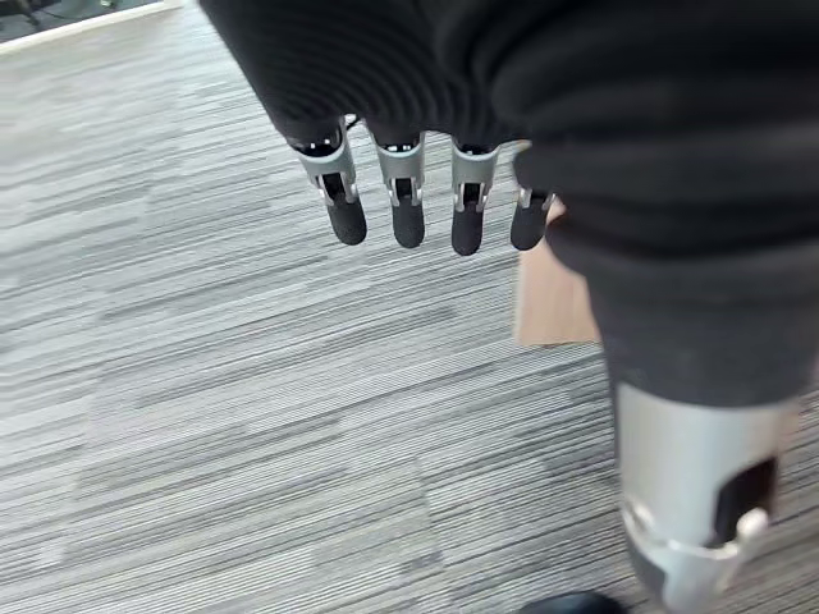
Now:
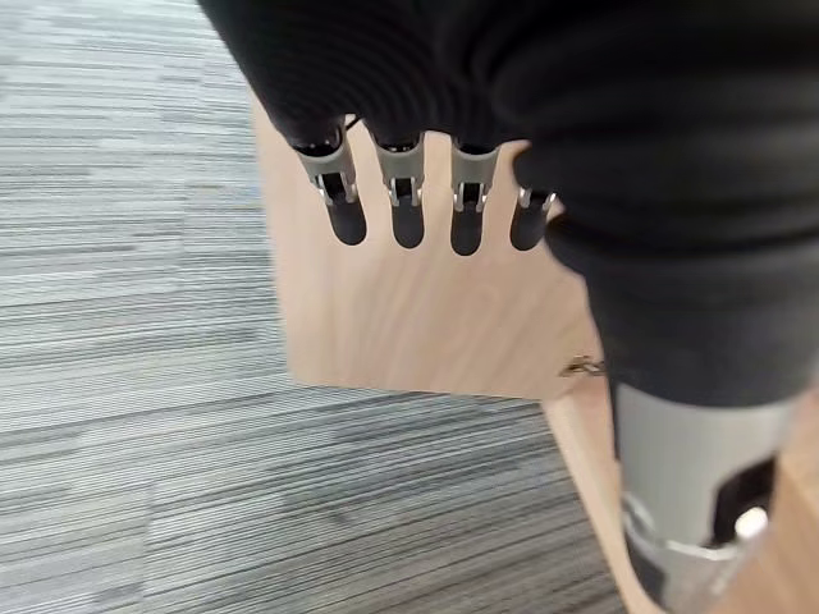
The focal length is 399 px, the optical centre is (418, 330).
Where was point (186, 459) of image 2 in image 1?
[437, 432]
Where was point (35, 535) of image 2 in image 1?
[330, 513]
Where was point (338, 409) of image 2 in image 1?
[564, 370]
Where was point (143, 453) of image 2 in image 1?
[398, 430]
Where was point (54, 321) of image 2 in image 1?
[285, 329]
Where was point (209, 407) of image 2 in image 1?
[439, 382]
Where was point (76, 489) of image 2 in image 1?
[351, 468]
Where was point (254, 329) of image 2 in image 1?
[451, 306]
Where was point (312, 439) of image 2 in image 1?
[549, 402]
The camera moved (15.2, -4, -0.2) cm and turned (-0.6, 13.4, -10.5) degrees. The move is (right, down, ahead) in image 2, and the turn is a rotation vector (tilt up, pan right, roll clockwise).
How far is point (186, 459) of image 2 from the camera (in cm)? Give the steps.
Same point in image 1: (437, 432)
Lens distortion: small
With the camera's turn undone = (437, 432) rotated by (0.6, -13.4, 10.5) degrees = (324, 423)
Disparity in x = 324 − 186 = 138 px
Pixels from centre = 324 − 418 = -94 px
Depth = (focal length × move right − pixels from centre × move ahead) ÷ disparity = (399 × 15.2 − (-94) × (-0.2)) ÷ 138 = (6064.8 − 18.8) ÷ 138 = 6046 ÷ 138 = 43.8 cm
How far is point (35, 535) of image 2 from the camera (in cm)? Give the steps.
Same point in image 1: (330, 513)
Lens distortion: small
With the camera's turn undone = (330, 513) rotated by (0.6, -13.4, 10.5) degrees = (190, 495)
Disparity in x = 190 − 35 = 155 px
Pixels from centre = 190 − 418 = -228 px
Depth = (focal length × move right − pixels from centre × move ahead) ÷ disparity = (399 × 15.2 − (-228) × (-0.2)) ÷ 155 = (6064.8 − 45.6) ÷ 155 = 6019.2 ÷ 155 = 38.8 cm
